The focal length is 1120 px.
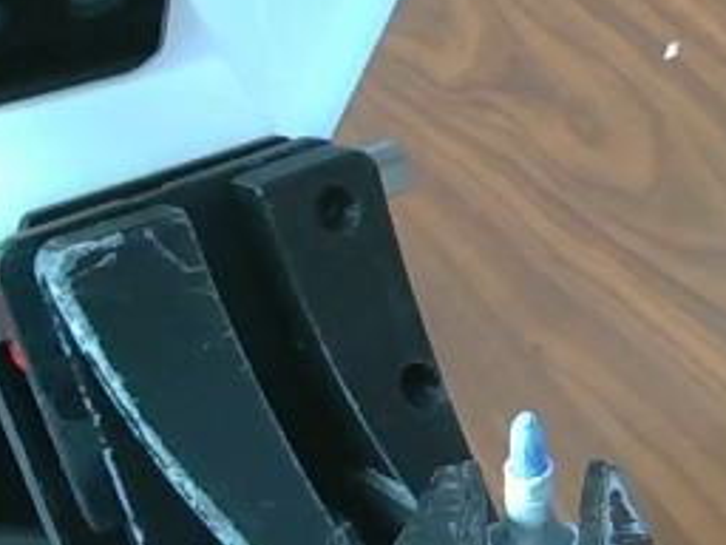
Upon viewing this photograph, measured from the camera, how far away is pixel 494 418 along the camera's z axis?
1.615 ft

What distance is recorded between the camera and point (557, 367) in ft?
1.525

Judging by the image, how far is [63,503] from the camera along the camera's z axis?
19.8cm

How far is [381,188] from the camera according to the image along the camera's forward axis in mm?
191

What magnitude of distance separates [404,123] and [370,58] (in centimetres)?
6.5

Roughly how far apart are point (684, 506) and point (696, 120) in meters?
0.150

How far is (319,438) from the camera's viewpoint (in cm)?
19.4

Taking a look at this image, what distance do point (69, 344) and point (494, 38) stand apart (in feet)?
1.363

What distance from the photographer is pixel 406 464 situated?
0.181 metres

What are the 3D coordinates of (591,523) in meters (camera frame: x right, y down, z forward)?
(0.025, 0.027, 0.118)

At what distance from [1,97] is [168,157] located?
27 mm

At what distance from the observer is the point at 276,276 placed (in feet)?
0.615

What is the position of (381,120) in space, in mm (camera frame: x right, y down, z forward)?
(12, -83, 633)

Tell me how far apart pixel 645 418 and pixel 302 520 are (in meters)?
0.271

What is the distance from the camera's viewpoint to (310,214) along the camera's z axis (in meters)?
0.185

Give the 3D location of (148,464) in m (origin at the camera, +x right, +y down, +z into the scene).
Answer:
(-0.033, 0.030, 0.180)

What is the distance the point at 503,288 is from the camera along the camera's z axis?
1.666 feet

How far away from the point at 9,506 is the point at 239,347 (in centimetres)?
13.0
